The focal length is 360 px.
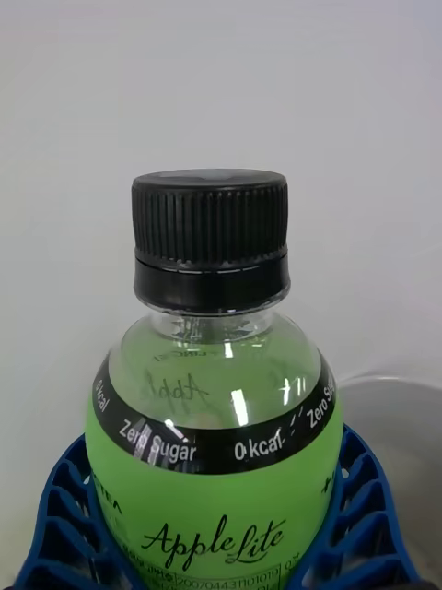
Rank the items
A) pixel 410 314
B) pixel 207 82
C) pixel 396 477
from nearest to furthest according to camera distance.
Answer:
pixel 207 82 → pixel 410 314 → pixel 396 477

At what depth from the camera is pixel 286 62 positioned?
0.253 m

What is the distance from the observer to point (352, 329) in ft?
1.084

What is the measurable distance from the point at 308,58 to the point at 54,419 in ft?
1.054

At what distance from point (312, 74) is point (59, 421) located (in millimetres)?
315

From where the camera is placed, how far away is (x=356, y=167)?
273 mm

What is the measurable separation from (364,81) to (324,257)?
132mm

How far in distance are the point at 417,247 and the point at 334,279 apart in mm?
86

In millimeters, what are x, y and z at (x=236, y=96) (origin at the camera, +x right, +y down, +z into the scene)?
(12, -140, 251)

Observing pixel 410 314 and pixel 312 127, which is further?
pixel 410 314

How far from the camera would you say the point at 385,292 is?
327 millimetres

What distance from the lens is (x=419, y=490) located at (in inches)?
14.81

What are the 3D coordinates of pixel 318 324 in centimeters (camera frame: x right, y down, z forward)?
(8.5, 2.3, 31.3)

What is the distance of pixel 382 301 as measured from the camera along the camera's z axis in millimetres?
330

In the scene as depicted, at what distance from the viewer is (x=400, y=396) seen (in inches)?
13.99

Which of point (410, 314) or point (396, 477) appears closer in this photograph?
point (410, 314)

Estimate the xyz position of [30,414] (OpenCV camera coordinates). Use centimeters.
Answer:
(-13.9, 8.6, 26.4)

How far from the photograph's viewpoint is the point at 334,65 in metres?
0.259

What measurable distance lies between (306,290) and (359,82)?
160mm

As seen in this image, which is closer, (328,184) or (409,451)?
(328,184)

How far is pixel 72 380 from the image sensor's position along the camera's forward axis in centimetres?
26.6

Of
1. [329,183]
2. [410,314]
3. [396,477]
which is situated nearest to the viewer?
[329,183]

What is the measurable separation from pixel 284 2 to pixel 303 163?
0.107 metres
